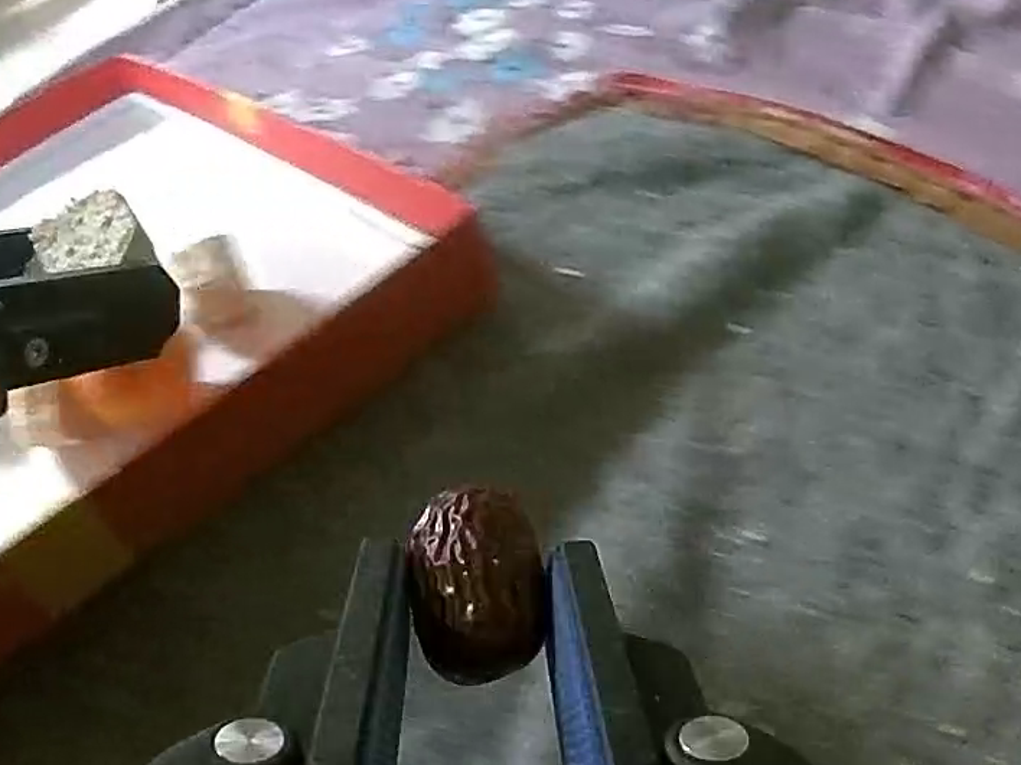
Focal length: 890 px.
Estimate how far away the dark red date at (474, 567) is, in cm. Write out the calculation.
Real span: about 2.7 cm
Opposite edges: (466, 488), (487, 683)
Apparent span = sqrt((487 - 466)^2 + (683 - 488)^2) = 196 px
Distance = focal length * real span / apparent span = 890 * 2.7 / 196 = 12.3 cm
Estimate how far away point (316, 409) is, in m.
0.22
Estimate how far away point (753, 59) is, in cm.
32.9
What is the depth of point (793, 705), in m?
0.16
